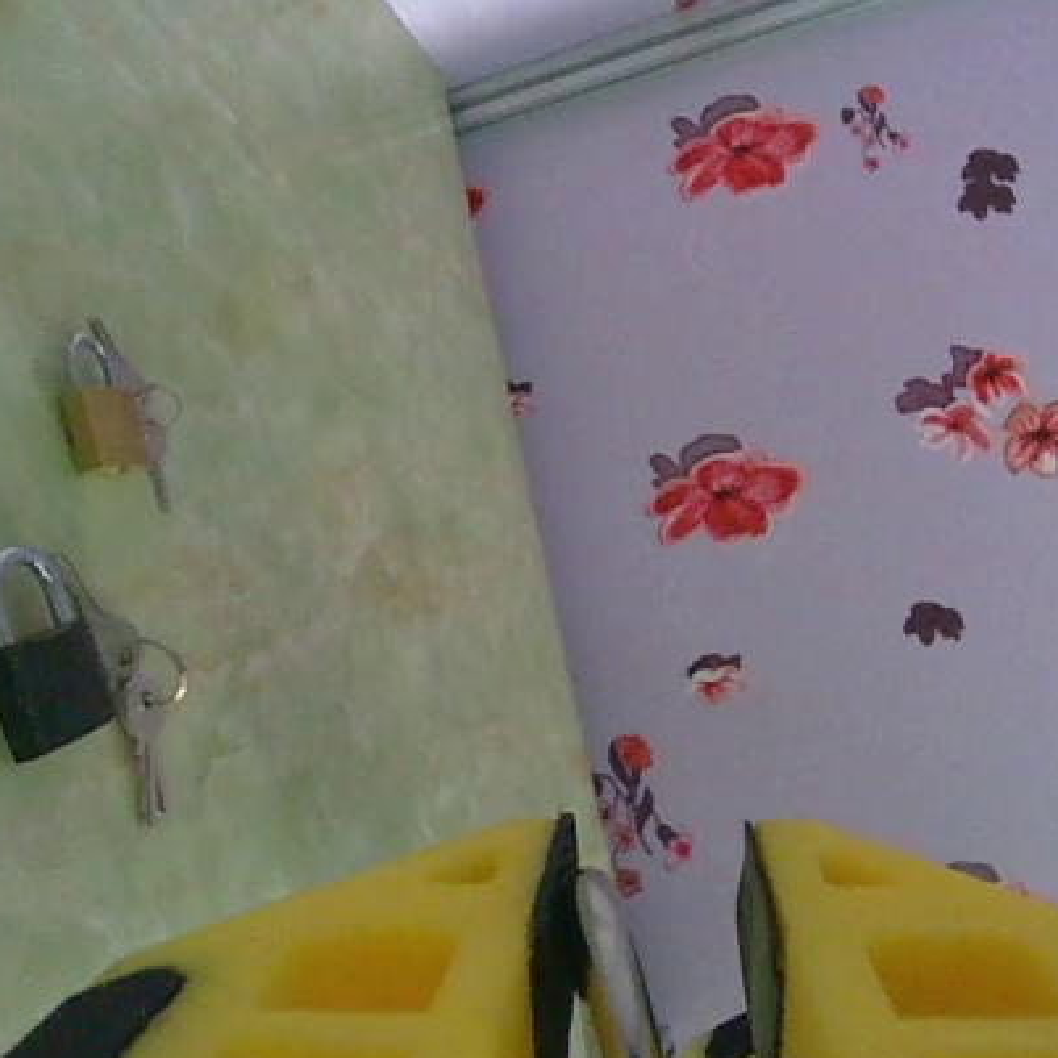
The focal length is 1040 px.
The small brass padlock at pixel 103,414 has a width of 21 millimetres.
The camera sees the black padlock at pixel 51,690 at a depth of 251 millimetres.
In the real scene, the black padlock at pixel 51,690 and the thin silver key at pixel 143,717 are separated by 47 millimetres, point to point.
